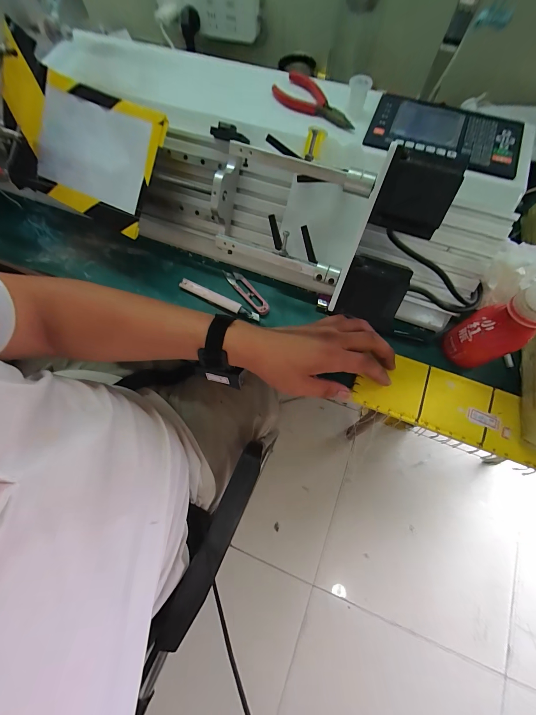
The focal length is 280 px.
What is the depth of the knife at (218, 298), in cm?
41.4
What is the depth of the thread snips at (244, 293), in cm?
41.7
